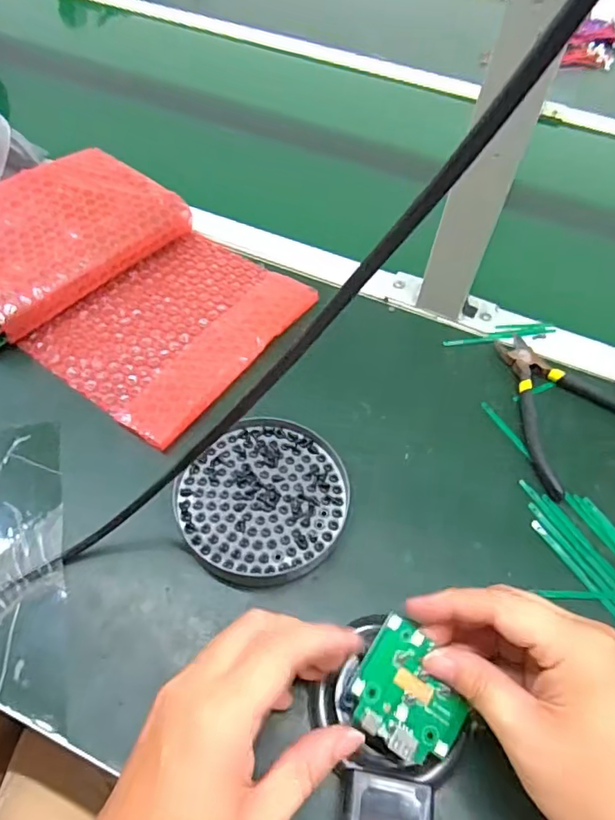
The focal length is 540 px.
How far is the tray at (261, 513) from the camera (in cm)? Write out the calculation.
Edge pixels: (173, 500), (350, 500)
True size ≈ 12.1 cm
Size in the image = 350 − 173 = 177 px
Distance from the camera = focal length × true size ÷ size in the image = 540 × 12.1 ÷ 177 = 36.9 cm
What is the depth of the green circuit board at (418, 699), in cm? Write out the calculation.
Edge pixels: (364, 654), (461, 731)
True size ≈ 6.3 cm
Size in the image = √((461 − 364)² + (731 − 654)²) = 124 px
Distance from the camera = focal length × true size ÷ size in the image = 540 × 6.3 ÷ 124 = 27.4 cm
